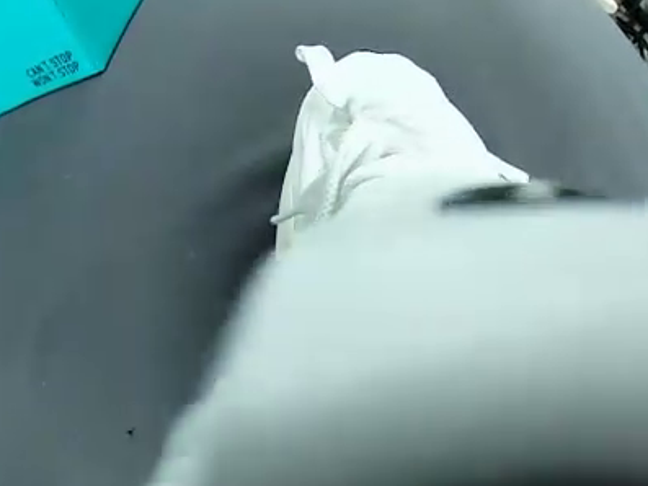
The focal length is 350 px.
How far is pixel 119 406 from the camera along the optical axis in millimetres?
141

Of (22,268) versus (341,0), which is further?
(341,0)

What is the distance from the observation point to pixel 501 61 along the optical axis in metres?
0.229

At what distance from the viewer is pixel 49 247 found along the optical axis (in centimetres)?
16.7

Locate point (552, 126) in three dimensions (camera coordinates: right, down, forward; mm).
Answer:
(172, -93, 209)

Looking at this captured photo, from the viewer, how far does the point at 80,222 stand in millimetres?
173

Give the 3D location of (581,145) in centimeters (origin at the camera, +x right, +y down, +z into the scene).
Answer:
(20.0, -8.2, 20.7)

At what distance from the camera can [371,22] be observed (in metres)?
0.233

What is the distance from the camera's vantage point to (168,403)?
144mm

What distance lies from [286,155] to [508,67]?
200 millimetres

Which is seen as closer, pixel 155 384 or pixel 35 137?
pixel 155 384

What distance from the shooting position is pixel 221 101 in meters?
0.200

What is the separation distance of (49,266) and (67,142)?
0.308 ft

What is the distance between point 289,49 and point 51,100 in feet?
0.675

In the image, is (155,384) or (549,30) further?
(549,30)

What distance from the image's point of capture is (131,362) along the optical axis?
14.9 cm

